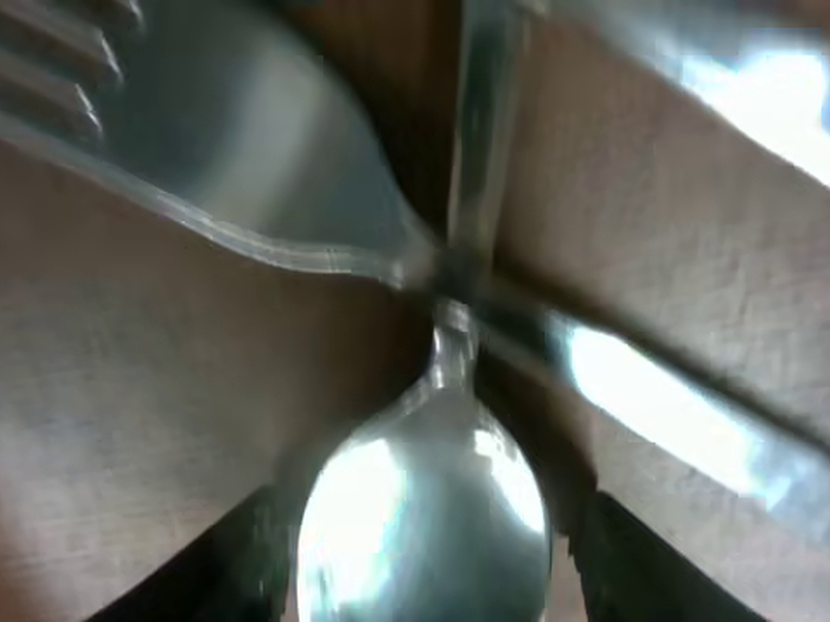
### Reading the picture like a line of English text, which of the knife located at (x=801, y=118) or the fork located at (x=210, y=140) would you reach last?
the knife

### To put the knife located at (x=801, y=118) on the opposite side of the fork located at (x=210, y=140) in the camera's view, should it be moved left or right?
left

